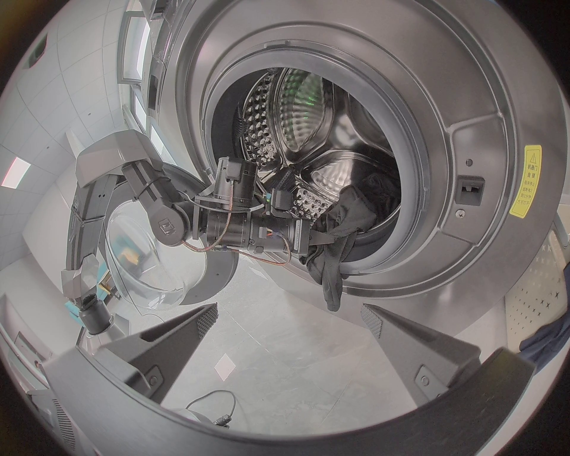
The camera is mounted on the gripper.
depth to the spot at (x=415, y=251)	13.2 centimetres.
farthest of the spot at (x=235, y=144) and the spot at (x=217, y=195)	The spot at (x=235, y=144).
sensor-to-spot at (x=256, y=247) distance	19.9 centimetres.
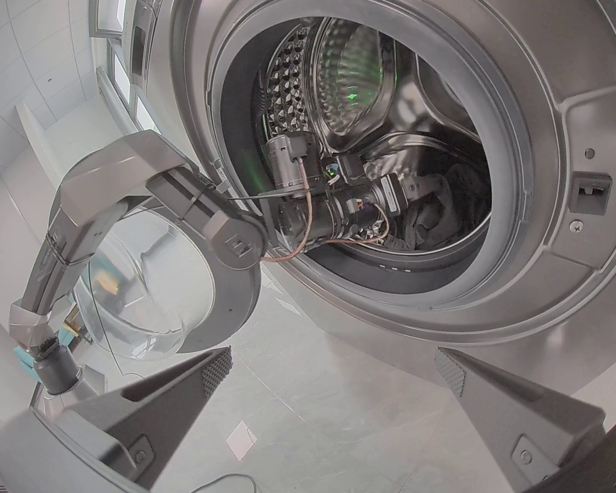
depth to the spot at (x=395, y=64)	27.4 centimetres.
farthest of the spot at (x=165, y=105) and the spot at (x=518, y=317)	The spot at (x=165, y=105).
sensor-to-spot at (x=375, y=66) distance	30.3 centimetres.
